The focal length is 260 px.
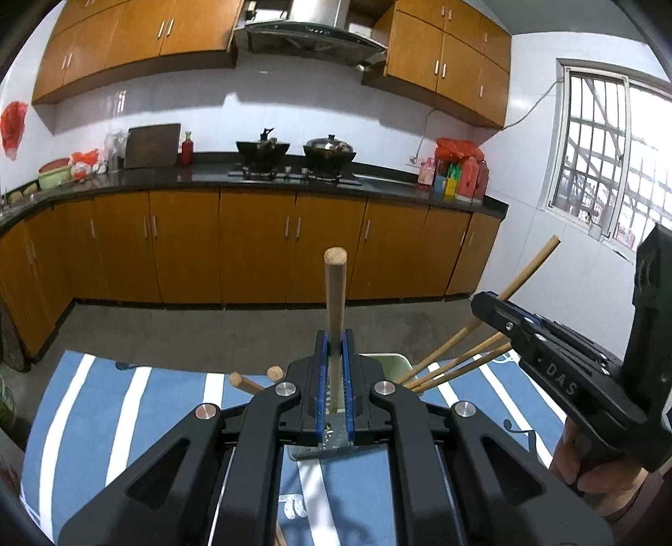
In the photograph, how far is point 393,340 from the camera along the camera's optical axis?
4.776 ft

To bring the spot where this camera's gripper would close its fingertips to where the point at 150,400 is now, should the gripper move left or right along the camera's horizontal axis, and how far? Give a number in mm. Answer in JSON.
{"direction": "left", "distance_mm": 273}

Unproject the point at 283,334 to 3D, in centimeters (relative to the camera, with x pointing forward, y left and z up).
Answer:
(136.6, 28.0, -33.6)

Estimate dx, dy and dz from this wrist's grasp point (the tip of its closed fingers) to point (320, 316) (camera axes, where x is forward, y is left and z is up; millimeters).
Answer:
(1425, 91, -230)

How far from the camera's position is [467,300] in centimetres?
202.1

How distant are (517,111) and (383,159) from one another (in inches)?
47.76

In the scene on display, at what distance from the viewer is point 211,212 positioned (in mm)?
1131

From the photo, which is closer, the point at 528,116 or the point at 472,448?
the point at 472,448

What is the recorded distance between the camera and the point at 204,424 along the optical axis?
58 millimetres

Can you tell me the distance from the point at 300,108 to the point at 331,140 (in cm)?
41.3

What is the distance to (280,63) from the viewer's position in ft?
4.176

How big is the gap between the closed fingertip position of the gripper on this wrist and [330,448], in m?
0.231

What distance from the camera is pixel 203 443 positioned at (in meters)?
0.051

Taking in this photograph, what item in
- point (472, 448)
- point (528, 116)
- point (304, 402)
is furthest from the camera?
point (528, 116)

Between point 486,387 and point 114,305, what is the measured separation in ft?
6.159

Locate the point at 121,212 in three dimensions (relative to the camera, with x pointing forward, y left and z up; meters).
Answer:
(0.956, 1.084, 0.306)

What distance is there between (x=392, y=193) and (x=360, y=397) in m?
1.430

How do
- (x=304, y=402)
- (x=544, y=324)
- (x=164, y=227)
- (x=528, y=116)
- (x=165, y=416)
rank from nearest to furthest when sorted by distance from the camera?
(x=304, y=402) < (x=544, y=324) < (x=165, y=416) < (x=164, y=227) < (x=528, y=116)

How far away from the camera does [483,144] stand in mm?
1762

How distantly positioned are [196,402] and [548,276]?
1.911 metres

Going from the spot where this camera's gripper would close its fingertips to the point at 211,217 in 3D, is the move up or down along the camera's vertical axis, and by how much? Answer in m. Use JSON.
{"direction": "up", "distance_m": 0.302}

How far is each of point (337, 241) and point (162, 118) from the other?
1461mm

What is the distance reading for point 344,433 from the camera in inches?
9.68

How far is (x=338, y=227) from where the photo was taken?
1367mm

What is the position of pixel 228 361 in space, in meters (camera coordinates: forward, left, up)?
(1.117, 0.512, -0.427)

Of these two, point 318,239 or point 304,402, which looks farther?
point 318,239

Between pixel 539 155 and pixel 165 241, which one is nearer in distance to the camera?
pixel 165 241
